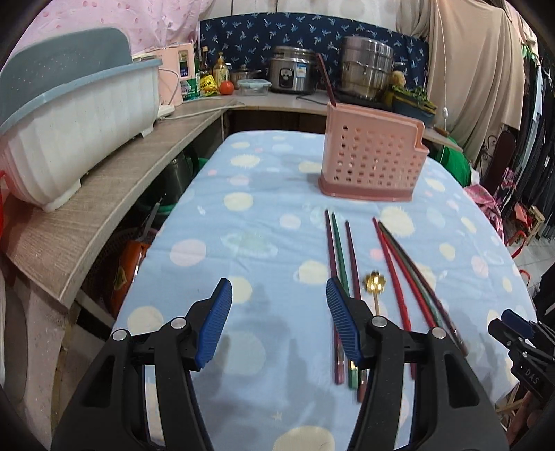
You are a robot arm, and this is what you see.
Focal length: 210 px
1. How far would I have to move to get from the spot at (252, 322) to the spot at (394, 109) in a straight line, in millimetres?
roughly 1082 mm
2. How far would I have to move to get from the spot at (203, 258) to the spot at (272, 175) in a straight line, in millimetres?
roughly 211 mm
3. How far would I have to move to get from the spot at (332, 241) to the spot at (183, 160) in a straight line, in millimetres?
roughly 549 mm
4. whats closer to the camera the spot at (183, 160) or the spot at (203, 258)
The spot at (203, 258), it seems.
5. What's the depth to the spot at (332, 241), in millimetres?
That's 273 mm.
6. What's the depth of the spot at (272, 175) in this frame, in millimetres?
The spot at (272, 175) sits about 390 mm away.
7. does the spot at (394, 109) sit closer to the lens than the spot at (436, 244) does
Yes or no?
no
